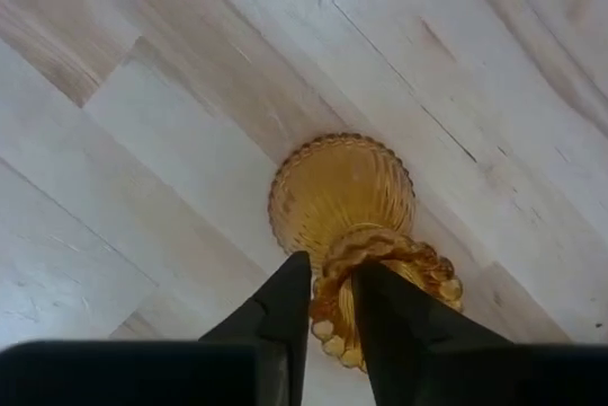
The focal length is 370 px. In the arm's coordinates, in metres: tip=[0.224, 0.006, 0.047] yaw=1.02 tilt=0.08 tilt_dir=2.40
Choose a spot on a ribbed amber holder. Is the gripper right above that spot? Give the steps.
Ribbed amber holder: pixel (340, 208)
Spot straight below the gripper: (333, 268)
Gap right in the picture: about 0.004 m
Gap up in the picture: about 0.014 m
Picture right, in the arm's axes = (cos(yaw), sin(yaw)) = (cos(1.02), sin(1.02)) = (0.523, 0.852)
Picture up, in the arm's axes = (-sin(yaw), cos(yaw)) = (-0.852, 0.523)
Move = gap right * picture right + gap up * picture up = 0.004 * (0.523, 0.852) + 0.014 * (-0.852, 0.523) = (-0.010, 0.011) m
Goal = tip + move = (0.224, 0.006) + (-0.010, 0.011) = (0.214, 0.017) m
Distance to move = sqrt((-0.010)^2 + 0.011^2) = 0.015 m
Lined up (within 0.02 m)? 0.015 < 0.02, so yes
